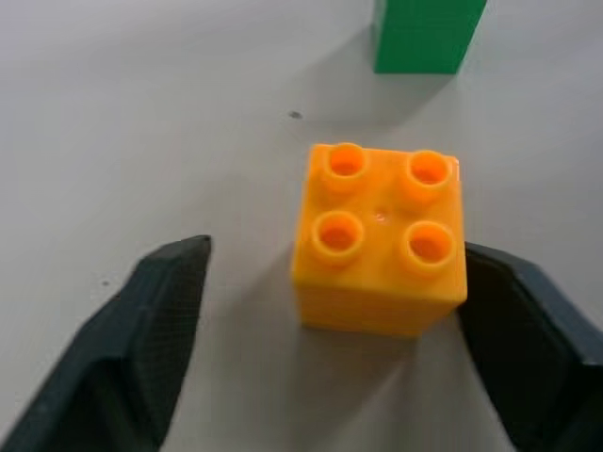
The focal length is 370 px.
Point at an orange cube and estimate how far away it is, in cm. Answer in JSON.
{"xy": [378, 267], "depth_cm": 7.3}
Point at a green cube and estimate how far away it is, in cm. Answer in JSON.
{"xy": [424, 37], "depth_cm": 12.5}
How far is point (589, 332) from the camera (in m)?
0.061
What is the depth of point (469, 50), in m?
0.138
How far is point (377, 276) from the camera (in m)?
0.072
